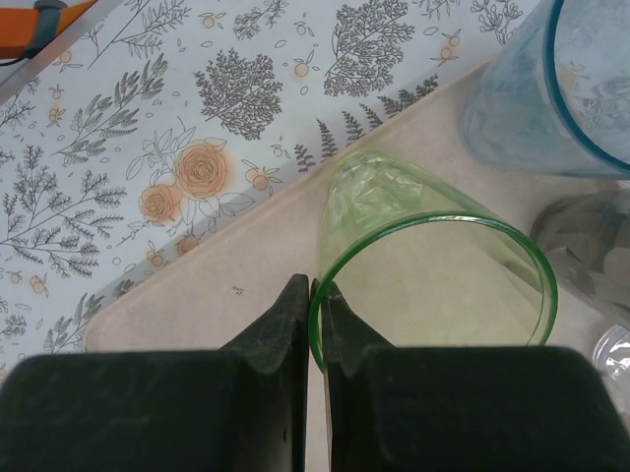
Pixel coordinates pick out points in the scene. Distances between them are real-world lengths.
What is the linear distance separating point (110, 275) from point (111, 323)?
0.119 ft

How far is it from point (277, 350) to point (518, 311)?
0.351ft

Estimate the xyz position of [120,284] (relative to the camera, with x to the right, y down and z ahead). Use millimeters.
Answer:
(-145, 36, 291)

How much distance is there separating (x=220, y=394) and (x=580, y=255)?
8.36 inches

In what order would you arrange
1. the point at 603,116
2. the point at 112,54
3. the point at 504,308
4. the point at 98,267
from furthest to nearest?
1. the point at 98,267
2. the point at 112,54
3. the point at 603,116
4. the point at 504,308

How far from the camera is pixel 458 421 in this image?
3.0 centimetres

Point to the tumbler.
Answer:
(433, 265)

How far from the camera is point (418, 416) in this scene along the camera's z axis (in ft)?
0.10

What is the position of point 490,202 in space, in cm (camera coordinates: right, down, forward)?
(12.1, -2.3, 25.8)

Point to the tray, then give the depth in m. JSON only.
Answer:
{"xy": [196, 294], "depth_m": 0.284}

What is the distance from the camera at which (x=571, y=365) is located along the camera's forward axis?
0.03 meters

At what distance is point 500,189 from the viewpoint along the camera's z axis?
256 millimetres

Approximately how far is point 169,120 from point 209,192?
58mm

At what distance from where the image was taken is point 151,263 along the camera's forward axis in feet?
0.94

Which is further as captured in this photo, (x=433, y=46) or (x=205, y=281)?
(x=205, y=281)

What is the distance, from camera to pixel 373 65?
25.7cm

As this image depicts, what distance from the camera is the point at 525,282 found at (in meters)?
0.14

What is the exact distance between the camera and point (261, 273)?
27.8cm

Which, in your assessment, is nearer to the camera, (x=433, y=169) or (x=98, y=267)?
(x=433, y=169)
